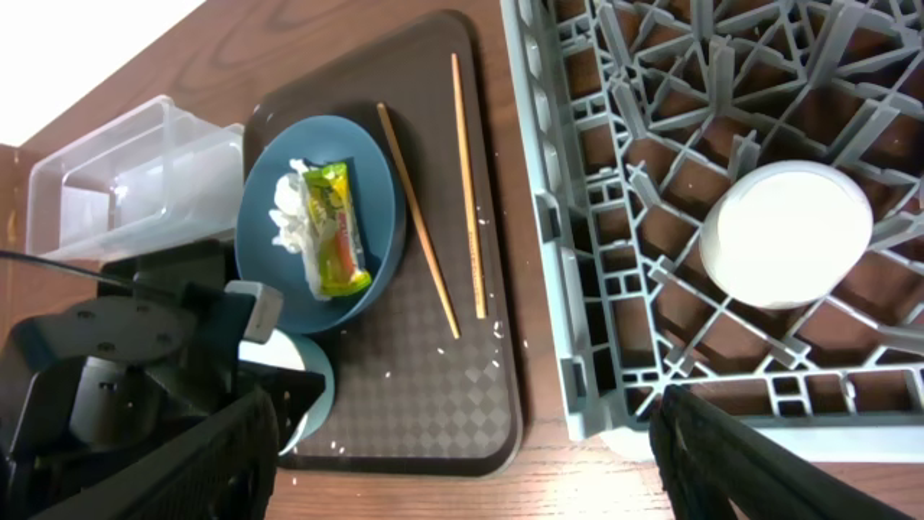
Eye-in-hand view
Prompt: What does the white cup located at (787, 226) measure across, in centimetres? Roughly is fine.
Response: Roughly 8 centimetres

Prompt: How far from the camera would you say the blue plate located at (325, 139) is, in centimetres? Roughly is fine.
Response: Roughly 46 centimetres

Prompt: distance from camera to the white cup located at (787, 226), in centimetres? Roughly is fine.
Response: Roughly 21 centimetres

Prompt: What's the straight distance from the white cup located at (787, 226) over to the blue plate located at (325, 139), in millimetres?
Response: Roughly 384 millimetres

